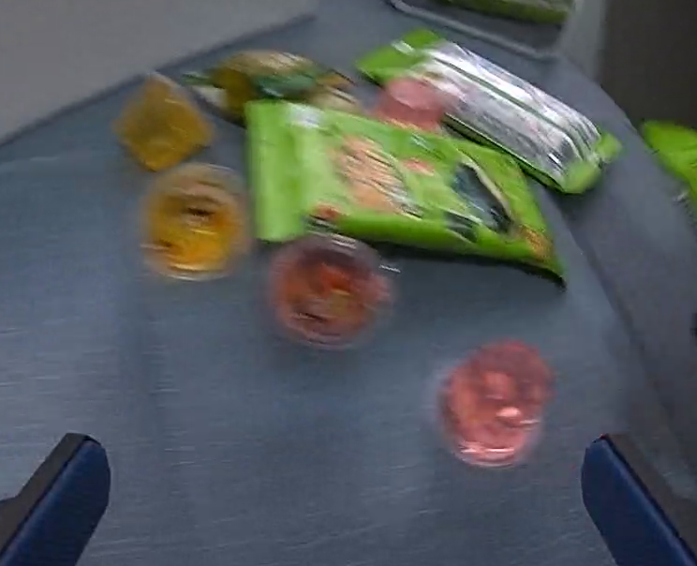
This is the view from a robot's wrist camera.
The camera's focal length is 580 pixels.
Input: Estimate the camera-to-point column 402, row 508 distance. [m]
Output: 0.188
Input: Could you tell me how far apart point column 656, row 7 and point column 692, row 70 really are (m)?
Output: 0.210
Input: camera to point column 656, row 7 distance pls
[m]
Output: 0.742
